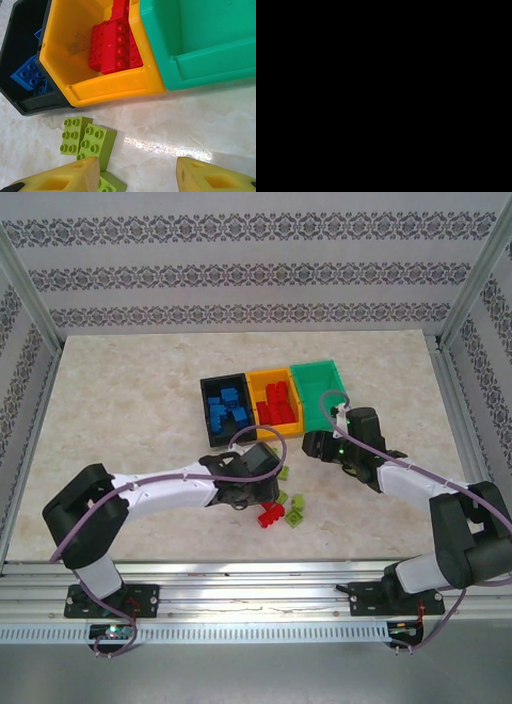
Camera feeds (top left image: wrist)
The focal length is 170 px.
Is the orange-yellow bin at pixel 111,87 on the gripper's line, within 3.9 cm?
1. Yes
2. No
1
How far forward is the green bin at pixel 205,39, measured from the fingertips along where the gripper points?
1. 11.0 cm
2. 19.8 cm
1
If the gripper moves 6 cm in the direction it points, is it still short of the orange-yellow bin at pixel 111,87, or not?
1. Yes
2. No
1
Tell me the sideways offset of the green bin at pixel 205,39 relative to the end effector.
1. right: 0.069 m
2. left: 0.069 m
1
